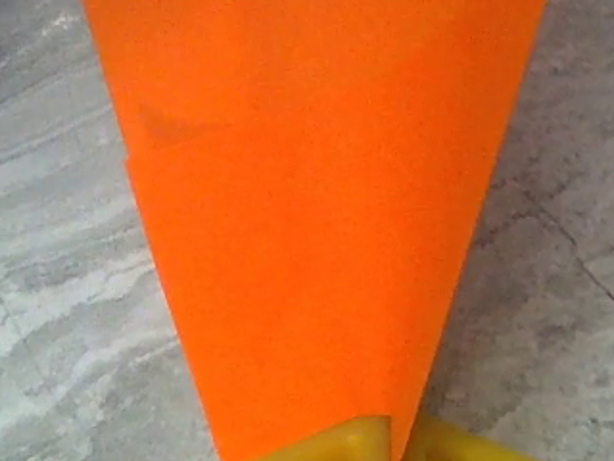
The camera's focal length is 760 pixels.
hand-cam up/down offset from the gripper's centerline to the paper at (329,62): 1.7 in up
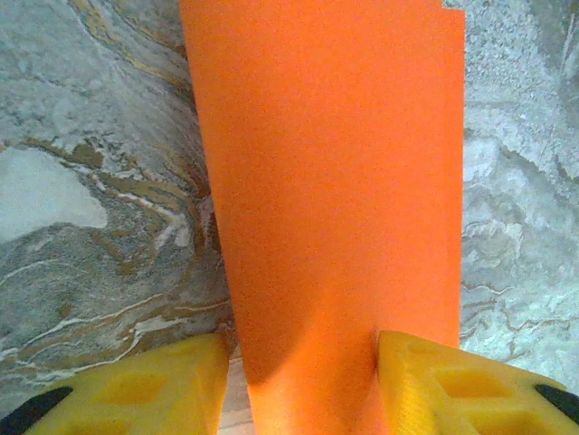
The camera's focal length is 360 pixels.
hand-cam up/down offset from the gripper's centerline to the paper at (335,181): 1.6 in up
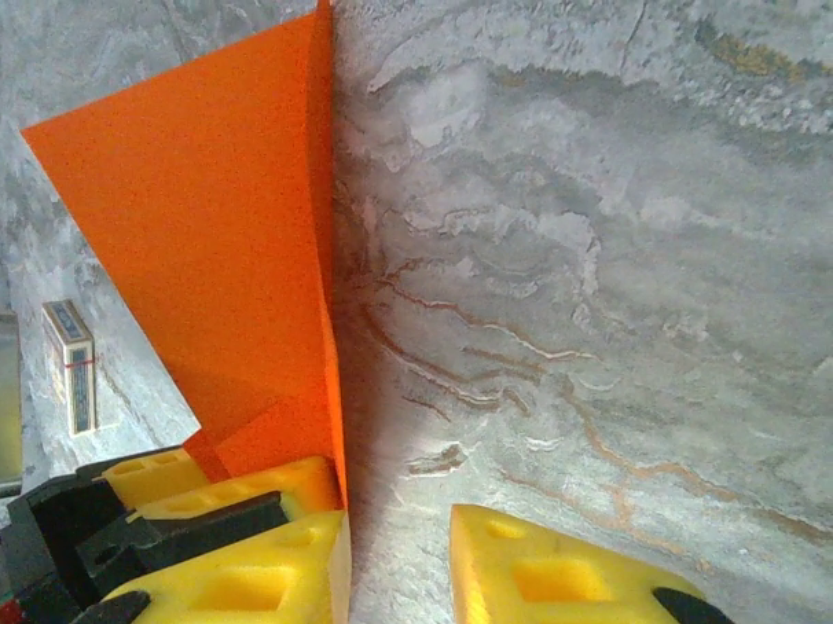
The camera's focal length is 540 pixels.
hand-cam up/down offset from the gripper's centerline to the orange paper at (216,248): 0.9 in up
